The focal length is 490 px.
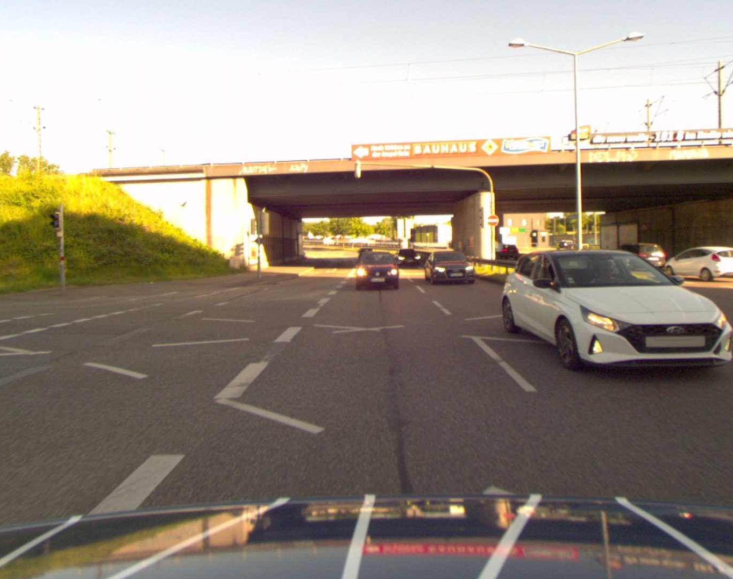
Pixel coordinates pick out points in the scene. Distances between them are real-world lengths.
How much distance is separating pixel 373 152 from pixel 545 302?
25767mm

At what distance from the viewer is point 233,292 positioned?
20.1m

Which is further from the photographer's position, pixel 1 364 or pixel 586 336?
pixel 1 364

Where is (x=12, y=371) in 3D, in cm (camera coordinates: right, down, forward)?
(-511, 116, 725)

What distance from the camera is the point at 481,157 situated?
28887 mm

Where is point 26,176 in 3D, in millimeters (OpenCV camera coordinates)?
(-22325, -7453, 31860)

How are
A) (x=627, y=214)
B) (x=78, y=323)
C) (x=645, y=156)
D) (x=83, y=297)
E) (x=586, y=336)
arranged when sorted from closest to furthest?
(x=586, y=336) < (x=78, y=323) < (x=83, y=297) < (x=645, y=156) < (x=627, y=214)

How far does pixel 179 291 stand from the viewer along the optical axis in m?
20.7

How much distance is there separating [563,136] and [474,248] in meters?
8.66

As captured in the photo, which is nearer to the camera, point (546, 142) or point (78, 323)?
point (78, 323)

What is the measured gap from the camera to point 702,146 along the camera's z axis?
27.3m

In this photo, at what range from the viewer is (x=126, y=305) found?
15950mm

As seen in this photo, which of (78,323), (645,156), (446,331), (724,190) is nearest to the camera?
(446,331)

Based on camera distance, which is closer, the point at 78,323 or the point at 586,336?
the point at 586,336

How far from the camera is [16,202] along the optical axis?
1116 inches

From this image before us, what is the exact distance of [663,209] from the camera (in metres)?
43.1

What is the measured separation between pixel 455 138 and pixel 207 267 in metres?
16.5

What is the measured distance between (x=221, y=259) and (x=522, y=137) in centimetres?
1998

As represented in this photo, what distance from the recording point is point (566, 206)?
47969mm

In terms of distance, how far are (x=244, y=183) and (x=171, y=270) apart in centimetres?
834

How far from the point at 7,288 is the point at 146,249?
7.73 m

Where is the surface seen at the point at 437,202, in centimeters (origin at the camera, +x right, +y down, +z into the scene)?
(614, -751, 4164)

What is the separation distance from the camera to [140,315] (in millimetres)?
12788
